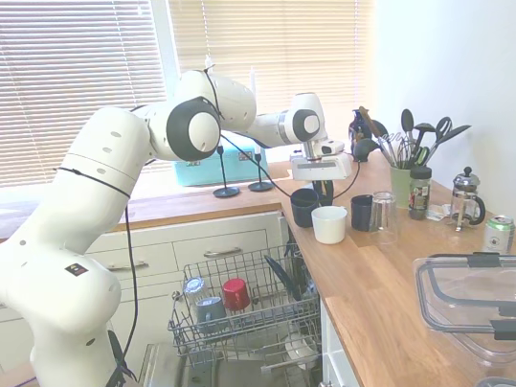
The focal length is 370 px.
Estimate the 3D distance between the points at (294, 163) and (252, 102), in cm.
37.1
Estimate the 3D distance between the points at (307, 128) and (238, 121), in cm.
24.2
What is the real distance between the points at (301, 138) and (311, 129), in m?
0.040
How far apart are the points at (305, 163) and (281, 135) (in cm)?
16.6
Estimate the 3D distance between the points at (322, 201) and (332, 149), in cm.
18.7
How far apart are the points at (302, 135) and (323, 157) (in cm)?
11.8
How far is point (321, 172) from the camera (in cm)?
111.5
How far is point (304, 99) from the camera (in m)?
1.022
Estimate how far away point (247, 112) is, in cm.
80.1
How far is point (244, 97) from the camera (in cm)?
78.8
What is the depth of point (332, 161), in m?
1.077
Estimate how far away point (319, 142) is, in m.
1.066
